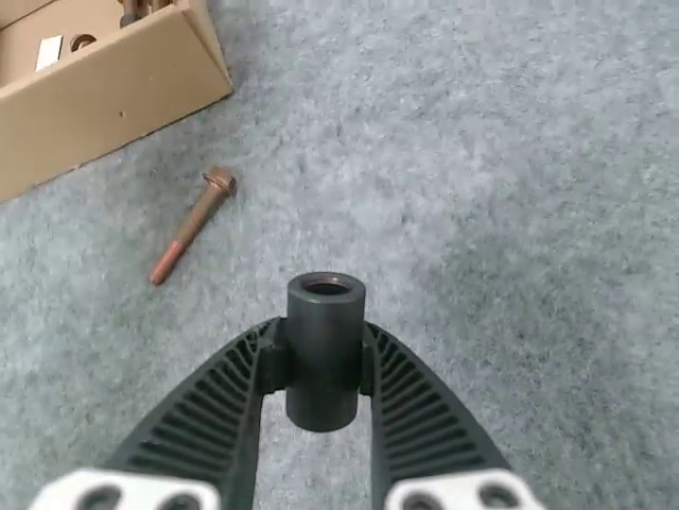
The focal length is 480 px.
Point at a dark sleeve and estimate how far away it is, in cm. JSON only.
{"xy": [325, 356], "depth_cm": 12.0}
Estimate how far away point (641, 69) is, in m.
0.256
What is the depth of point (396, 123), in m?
0.277
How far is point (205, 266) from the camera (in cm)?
26.9
